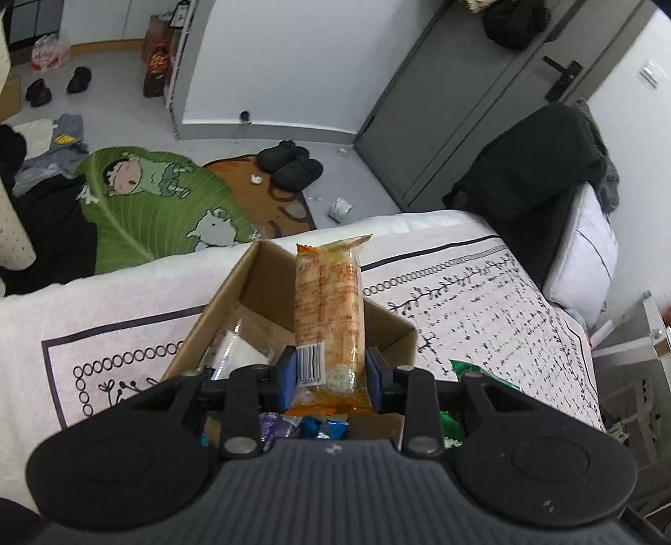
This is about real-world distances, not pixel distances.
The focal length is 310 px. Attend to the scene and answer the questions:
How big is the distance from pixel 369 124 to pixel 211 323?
1.520 metres

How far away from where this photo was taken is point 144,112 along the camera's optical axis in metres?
1.031

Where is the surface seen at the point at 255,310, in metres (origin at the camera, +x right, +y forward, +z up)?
(-0.073, 0.288, -0.029)

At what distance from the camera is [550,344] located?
1.619ft

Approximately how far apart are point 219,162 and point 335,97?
61.6cm

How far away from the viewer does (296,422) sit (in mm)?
221

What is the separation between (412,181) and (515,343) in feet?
3.434

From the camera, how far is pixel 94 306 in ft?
0.725

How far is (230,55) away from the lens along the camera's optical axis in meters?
0.852

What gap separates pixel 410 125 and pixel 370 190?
36.5 cm

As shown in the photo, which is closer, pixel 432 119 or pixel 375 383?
pixel 375 383

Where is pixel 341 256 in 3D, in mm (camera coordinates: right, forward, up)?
(4, 154, 11)

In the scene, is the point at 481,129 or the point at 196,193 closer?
the point at 196,193

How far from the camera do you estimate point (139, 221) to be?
770 mm

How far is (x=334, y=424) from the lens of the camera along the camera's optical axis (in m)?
0.244

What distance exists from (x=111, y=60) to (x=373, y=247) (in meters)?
1.999

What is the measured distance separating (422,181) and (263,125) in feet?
2.383

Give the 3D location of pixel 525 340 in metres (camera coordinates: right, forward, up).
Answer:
(0.330, 0.454, -0.104)

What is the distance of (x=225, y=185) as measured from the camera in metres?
0.992

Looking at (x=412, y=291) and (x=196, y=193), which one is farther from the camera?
(x=196, y=193)

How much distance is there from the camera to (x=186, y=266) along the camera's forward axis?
29.0 cm

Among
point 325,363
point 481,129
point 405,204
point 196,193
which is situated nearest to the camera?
point 325,363

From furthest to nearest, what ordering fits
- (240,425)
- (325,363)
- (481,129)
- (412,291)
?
(481,129) → (412,291) → (325,363) → (240,425)
